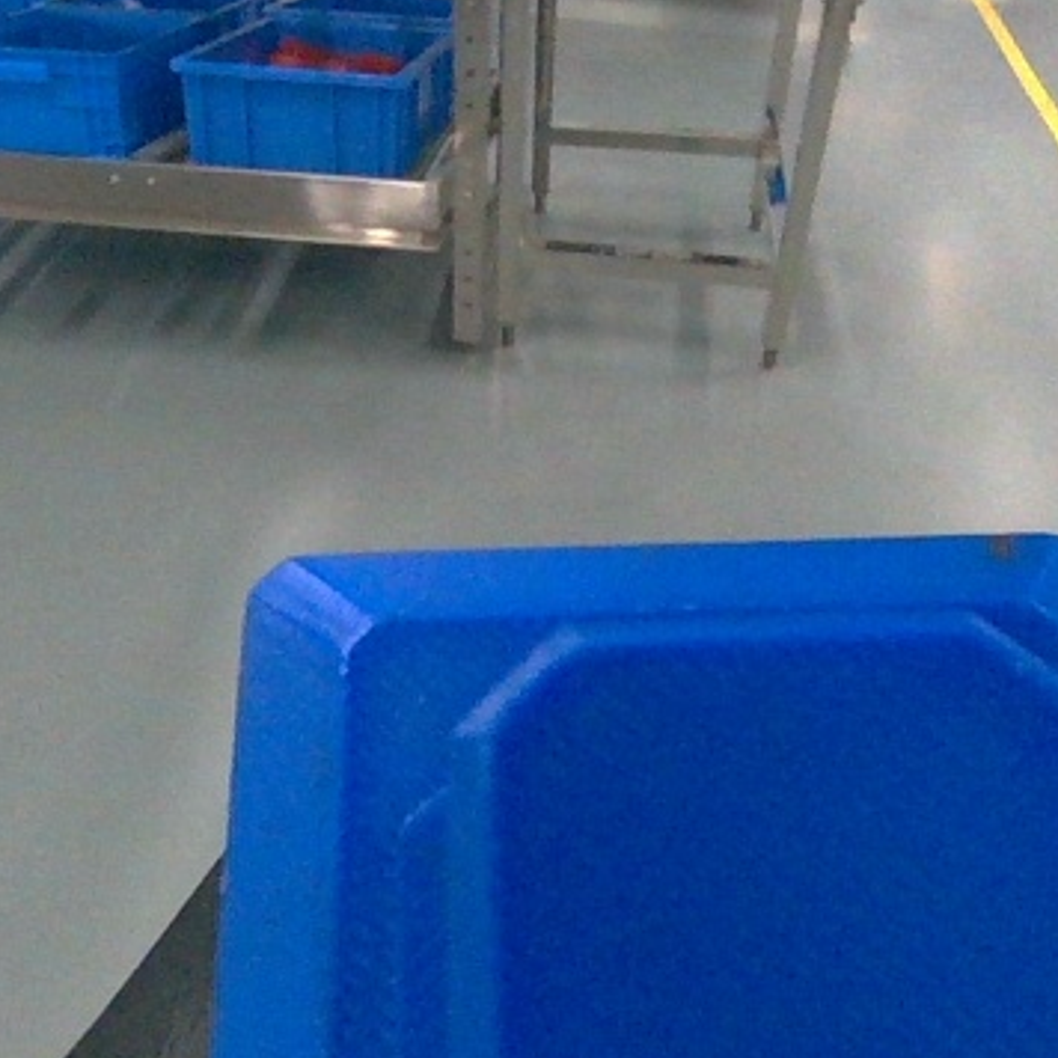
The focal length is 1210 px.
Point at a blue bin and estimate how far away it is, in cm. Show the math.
Location: (257, 117)
Opposite edges: (187, 85), (451, 102)
Size in pixels = √((451 − 187)² + (102 − 85)²) = 265 px
Physical size ≈ 41.4 cm
Distance = focal length × physical size / size in pixels = 1210 × 41.4 / 265 = 189.0 cm
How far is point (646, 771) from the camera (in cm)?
6.2
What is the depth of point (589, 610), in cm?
6.4
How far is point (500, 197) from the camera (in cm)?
196.7
